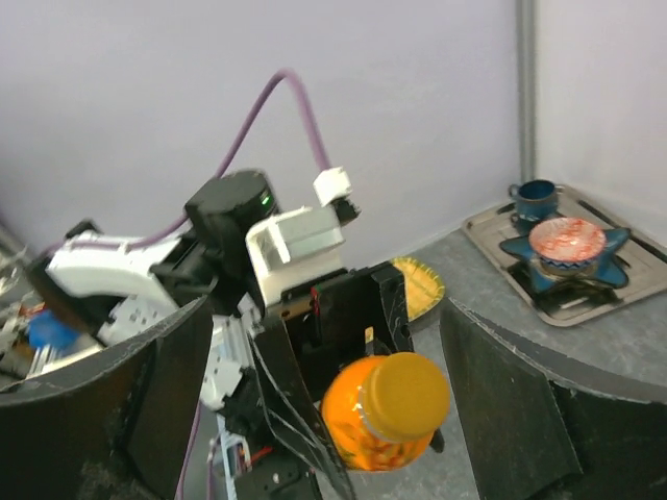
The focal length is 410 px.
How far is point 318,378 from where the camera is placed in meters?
0.288

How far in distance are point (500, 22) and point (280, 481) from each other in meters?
0.900

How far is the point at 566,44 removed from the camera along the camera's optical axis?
0.741 m

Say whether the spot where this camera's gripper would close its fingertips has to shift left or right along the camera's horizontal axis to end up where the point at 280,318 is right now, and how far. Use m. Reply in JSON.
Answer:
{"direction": "left", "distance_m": 0.029}

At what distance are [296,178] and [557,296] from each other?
52.3 cm

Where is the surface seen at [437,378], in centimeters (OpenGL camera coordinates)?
(5.1, -6.2, -19.7)

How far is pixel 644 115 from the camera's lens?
66.6 centimetres

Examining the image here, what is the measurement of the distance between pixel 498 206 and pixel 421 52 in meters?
0.392

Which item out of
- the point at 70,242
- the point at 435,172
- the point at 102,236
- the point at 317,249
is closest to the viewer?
the point at 317,249

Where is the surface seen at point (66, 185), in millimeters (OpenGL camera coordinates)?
(-441, 108, -671)

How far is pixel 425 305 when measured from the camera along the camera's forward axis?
75.8 centimetres

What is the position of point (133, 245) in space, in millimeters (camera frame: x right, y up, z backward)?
(-208, 6, -428)

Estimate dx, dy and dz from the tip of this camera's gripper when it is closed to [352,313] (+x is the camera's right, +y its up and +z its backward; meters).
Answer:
(0.017, -0.022, -0.132)

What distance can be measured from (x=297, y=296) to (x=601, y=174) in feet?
2.612

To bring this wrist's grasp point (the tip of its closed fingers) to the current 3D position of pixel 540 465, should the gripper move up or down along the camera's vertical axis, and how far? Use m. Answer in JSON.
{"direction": "down", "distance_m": 0.021}

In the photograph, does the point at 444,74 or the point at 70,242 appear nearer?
the point at 70,242

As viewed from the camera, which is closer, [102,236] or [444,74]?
[102,236]

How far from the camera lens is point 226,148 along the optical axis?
2.395ft

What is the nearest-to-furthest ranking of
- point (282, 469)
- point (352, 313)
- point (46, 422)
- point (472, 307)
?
point (46, 422)
point (352, 313)
point (282, 469)
point (472, 307)

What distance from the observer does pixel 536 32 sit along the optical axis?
31.05 inches

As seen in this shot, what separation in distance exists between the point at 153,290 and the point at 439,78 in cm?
67.3

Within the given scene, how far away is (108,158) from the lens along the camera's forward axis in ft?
2.206

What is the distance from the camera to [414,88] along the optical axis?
79.0 cm

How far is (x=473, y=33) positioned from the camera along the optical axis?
77.2 centimetres

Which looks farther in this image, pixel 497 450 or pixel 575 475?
pixel 497 450

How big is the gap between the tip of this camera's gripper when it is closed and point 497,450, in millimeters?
72

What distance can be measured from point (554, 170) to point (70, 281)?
95.3 cm
